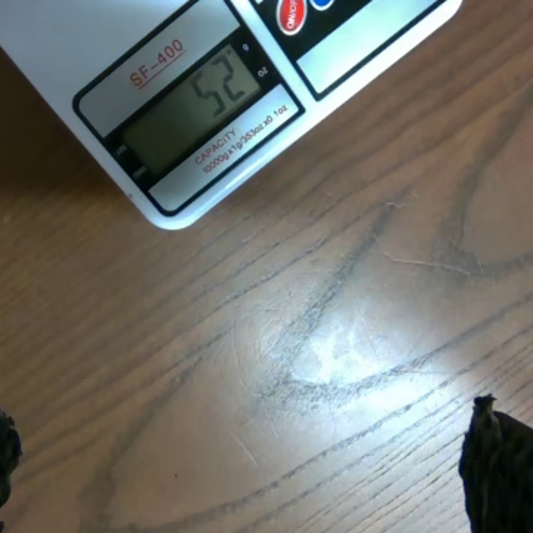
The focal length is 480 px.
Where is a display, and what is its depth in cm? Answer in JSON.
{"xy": [216, 89], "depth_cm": 17.9}
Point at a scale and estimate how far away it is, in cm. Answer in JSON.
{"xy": [187, 83], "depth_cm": 17.6}
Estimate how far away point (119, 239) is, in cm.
20.4
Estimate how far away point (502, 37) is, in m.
0.200
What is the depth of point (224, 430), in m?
0.224
